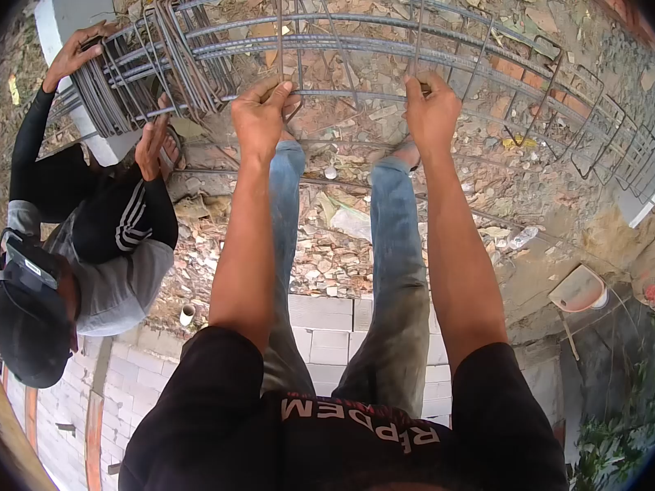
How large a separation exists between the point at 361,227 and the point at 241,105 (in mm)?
738

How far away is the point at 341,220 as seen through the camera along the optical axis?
3.178ft

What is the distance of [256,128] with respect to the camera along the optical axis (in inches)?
11.63

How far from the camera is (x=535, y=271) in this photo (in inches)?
42.93

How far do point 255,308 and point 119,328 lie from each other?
39.1 centimetres

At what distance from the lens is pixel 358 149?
0.714 metres

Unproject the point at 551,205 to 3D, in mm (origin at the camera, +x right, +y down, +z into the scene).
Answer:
(967, -167, 756)

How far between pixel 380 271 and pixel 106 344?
330.3 centimetres

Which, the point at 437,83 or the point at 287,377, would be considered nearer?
the point at 437,83

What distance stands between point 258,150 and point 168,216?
1.527ft

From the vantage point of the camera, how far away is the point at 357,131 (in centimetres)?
65.8

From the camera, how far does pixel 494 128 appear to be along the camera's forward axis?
1.898ft

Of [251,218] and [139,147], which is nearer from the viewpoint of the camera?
[251,218]

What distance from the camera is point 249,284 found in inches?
11.89

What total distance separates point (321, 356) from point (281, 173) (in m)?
0.992

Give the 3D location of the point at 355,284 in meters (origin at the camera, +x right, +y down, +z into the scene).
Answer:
(0.150, 0.208, 1.327)

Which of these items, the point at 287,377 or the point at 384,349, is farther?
the point at 384,349

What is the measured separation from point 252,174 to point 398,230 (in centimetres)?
38.4

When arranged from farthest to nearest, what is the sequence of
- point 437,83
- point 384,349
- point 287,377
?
point 384,349 > point 287,377 > point 437,83

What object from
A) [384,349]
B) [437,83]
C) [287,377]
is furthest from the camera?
[384,349]

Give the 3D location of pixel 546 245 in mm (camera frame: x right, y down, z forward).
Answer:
(1119, 6, 930)

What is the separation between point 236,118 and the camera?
298 mm

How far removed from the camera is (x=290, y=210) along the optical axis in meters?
0.557
